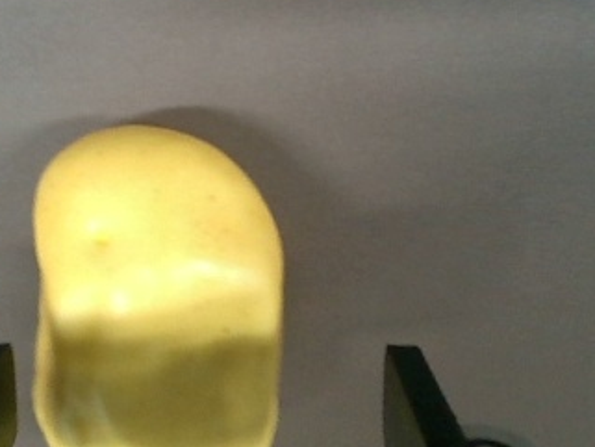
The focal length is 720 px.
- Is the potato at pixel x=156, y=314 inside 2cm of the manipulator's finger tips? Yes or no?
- no
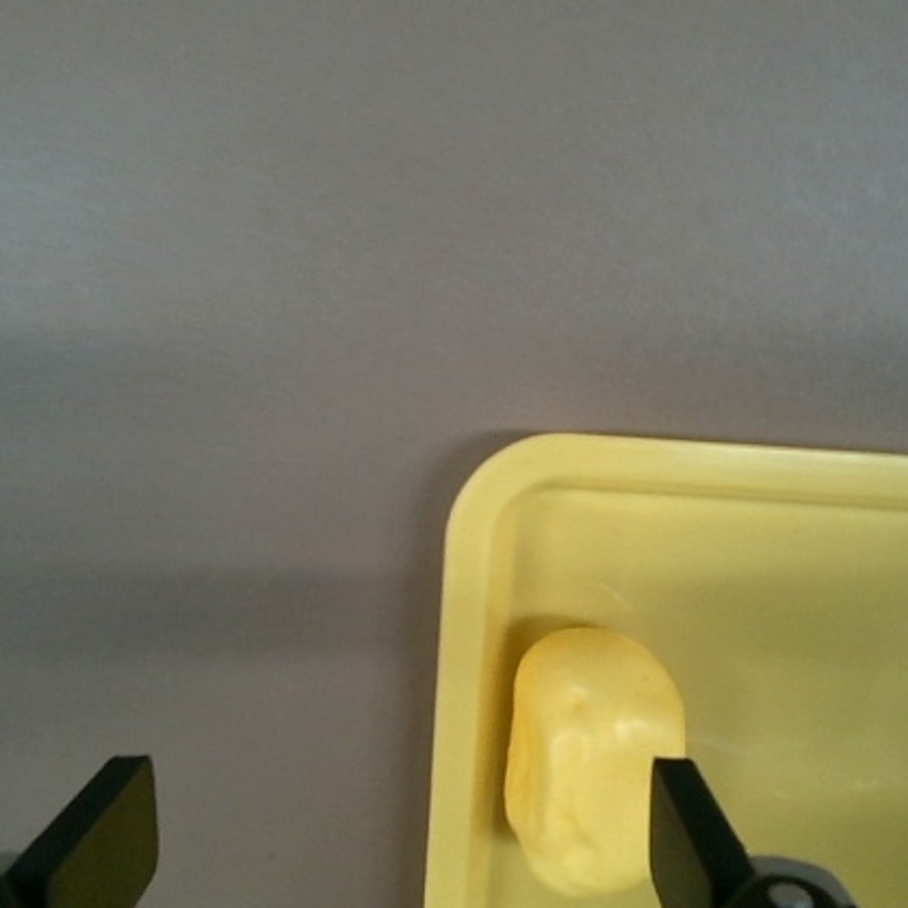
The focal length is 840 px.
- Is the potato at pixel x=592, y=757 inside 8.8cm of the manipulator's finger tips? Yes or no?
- no
